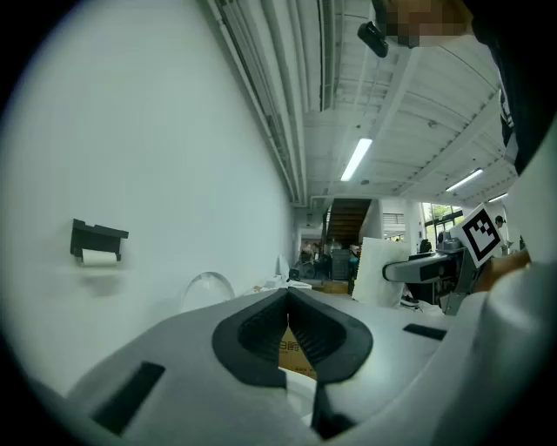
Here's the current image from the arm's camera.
What depth does the camera see the point at [382, 119] at (metres)? -> 1.22 m
Not the pixel distance, the real one: how far is the point at [264, 223] from the point at [346, 155] (metres)? -> 1.99 m
Checking: how far is the point at [226, 188] from my camera right now (metres)? -> 0.90 m
Need to know if the point at [264, 223] is further from the camera than the point at [376, 198]. Return a boolean. -> False
Please determine how far apart the point at [279, 239] and the point at [382, 119] are. (Unit: metres) -> 2.61 m
For this image, is the point at [279, 239] less than 2.1 m away from the camera? Return a boolean. -> False
